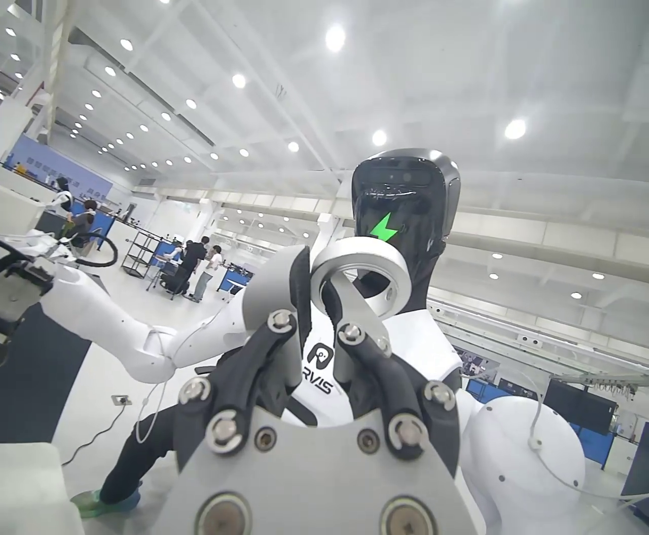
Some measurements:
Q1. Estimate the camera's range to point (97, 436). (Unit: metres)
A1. Point (97, 436) sits about 1.32 m away.

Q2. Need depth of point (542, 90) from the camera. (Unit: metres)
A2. 2.79 m.

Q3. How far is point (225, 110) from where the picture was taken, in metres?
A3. 5.33 m, roughly.

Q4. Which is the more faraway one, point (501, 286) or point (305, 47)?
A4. That's point (501, 286).

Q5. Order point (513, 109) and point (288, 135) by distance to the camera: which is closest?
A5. Should be point (513, 109).

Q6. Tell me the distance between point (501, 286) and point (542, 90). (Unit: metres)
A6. 4.33 m or so.

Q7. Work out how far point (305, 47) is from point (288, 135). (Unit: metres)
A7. approx 2.00 m

